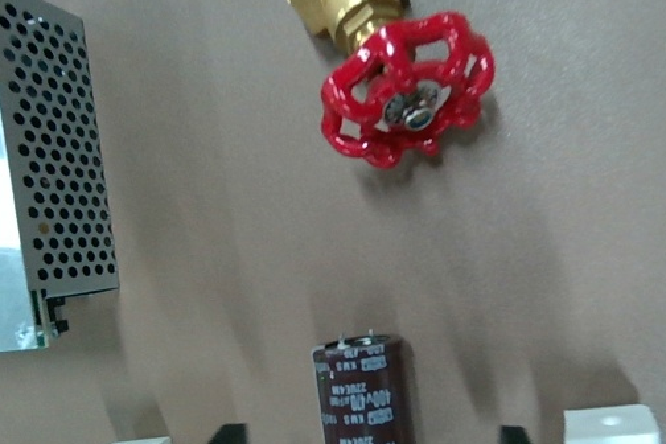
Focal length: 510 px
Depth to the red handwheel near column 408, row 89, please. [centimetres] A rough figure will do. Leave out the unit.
13

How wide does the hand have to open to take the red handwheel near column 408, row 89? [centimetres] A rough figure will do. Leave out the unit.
5

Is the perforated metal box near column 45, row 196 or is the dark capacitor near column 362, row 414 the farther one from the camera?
perforated metal box

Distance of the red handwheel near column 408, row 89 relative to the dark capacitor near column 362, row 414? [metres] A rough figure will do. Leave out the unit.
0.09

